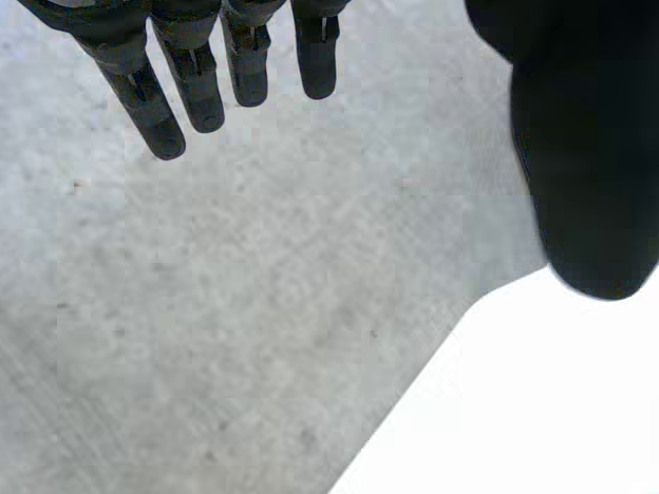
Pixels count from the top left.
From this vantage point, how far off is point (356, 375)?
Options: 130.9cm | 33.6cm | 66.3cm
66.3cm
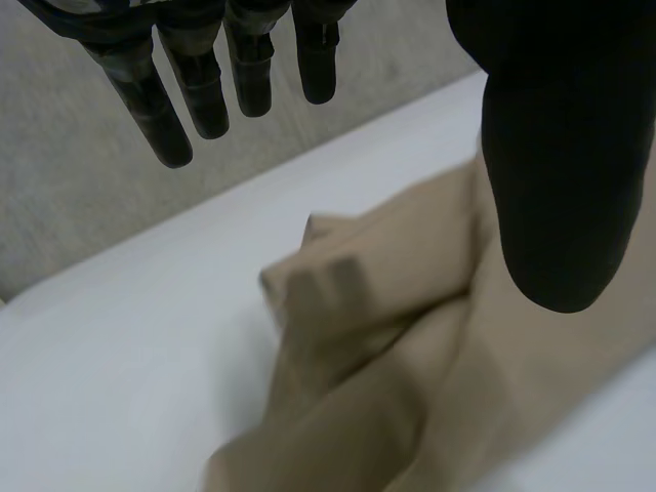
From this vantage point, how far off is point (21, 110)?
Options: 16.7cm | 38.1cm | 57.5cm | 25.2cm
57.5cm
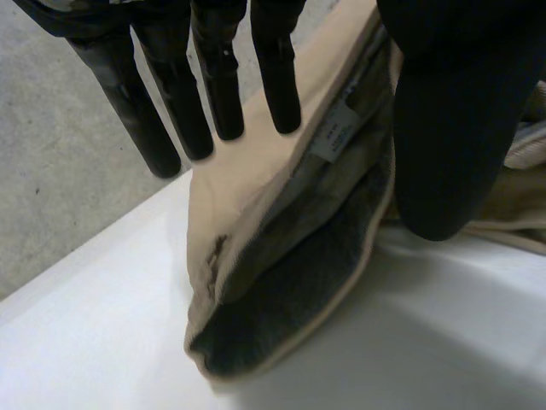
From this vantage point, how far off is point (55, 360)?
Options: 45.9cm | 31.4cm
31.4cm
